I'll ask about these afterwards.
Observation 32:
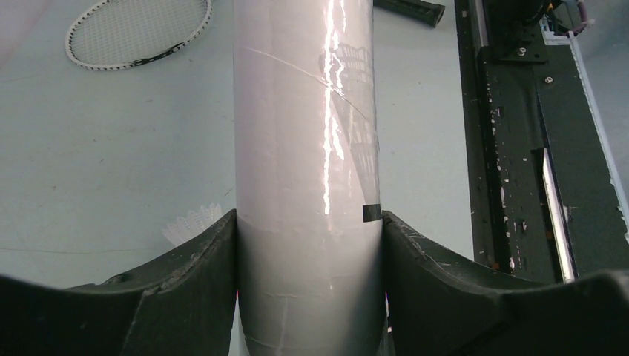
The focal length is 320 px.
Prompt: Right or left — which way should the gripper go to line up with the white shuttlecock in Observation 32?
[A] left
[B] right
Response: [A] left

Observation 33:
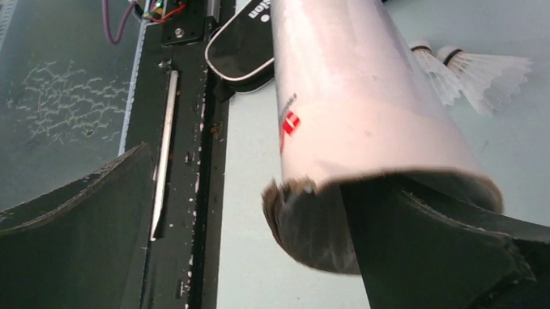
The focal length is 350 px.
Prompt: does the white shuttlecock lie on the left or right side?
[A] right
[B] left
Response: [A] right

